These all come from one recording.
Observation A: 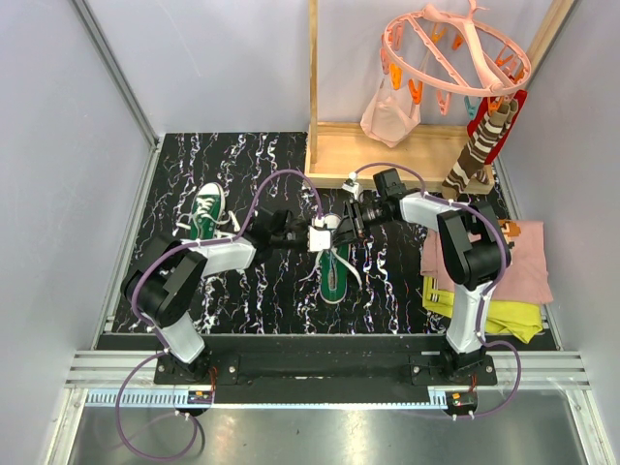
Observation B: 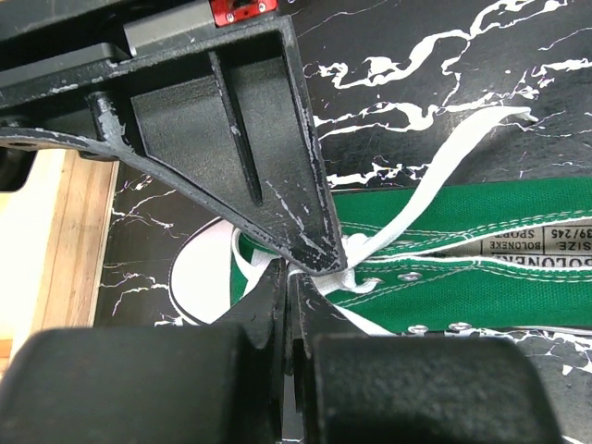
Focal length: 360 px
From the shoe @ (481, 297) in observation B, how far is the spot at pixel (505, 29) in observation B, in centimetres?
16.8
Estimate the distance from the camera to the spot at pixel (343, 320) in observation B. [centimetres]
8.7
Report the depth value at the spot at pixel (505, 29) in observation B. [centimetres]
21.0
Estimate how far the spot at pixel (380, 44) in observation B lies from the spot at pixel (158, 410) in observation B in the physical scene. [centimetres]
26.4
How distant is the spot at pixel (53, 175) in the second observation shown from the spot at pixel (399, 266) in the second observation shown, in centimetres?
28.7
